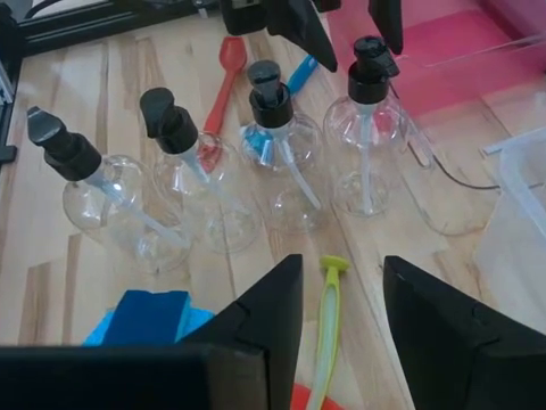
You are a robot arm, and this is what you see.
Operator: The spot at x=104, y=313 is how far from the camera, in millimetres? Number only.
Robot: 394
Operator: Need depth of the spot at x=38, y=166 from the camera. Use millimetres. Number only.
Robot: 516
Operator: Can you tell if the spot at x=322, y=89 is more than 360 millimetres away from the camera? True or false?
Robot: True
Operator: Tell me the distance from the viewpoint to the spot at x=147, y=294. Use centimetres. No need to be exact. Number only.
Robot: 39
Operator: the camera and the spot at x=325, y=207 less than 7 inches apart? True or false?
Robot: False
